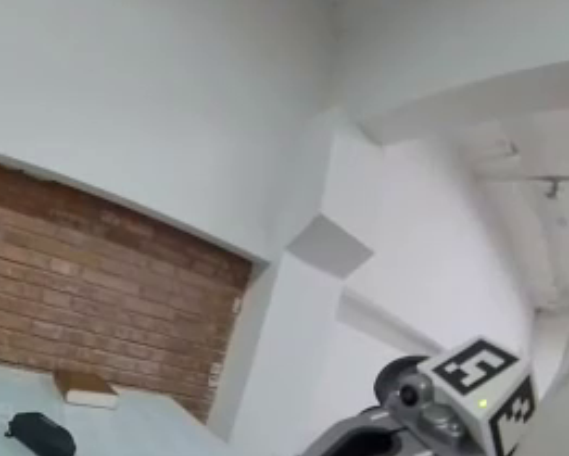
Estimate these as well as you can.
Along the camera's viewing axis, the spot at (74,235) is 101.2 cm out.
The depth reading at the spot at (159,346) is 113.4 cm.
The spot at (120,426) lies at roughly 60.6 cm from the camera.
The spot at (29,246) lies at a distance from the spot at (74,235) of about 16.4 cm.
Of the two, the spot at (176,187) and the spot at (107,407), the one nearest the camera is the spot at (107,407).
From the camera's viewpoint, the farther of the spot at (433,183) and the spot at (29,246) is the spot at (433,183).
